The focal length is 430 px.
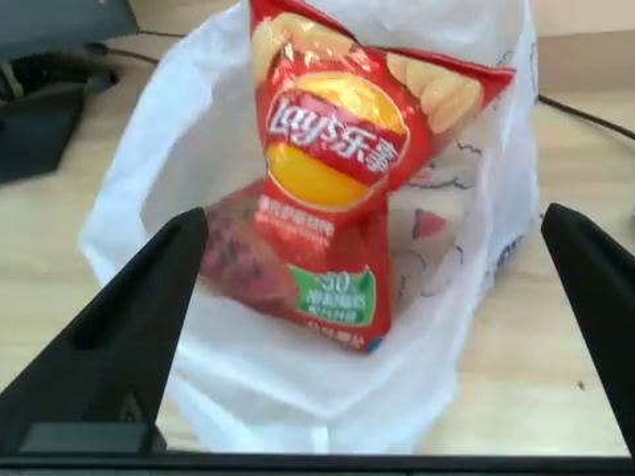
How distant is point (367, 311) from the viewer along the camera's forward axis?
0.238 m

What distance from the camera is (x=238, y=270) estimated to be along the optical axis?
223mm

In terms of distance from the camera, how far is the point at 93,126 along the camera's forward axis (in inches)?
23.43

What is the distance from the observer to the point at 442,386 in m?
0.184

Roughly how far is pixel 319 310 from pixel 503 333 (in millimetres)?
134

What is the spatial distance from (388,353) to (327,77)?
14.2cm

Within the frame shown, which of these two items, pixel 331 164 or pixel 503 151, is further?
pixel 503 151

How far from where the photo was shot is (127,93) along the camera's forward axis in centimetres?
63.9

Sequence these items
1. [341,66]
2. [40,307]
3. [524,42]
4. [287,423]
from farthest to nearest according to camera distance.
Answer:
[40,307] > [524,42] > [341,66] > [287,423]

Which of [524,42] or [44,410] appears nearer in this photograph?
[44,410]

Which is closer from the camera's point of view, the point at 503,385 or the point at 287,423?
the point at 287,423

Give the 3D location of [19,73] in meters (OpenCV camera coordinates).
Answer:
(-0.423, -0.235, 0.654)

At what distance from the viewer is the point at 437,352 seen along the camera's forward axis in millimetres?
198

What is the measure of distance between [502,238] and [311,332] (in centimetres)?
13.1

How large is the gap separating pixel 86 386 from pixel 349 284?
6.67 inches

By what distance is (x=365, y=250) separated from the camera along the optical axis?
0.767 ft

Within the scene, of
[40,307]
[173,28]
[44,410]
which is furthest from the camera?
[173,28]

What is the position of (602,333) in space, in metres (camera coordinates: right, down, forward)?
(0.064, 0.022, 0.094)

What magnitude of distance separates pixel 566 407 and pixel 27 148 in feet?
2.056

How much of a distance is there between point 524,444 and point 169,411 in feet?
0.699

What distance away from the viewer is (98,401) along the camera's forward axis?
70 millimetres

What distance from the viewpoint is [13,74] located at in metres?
0.654

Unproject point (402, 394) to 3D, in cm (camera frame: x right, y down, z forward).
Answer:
(3.9, 7.0, 19.4)
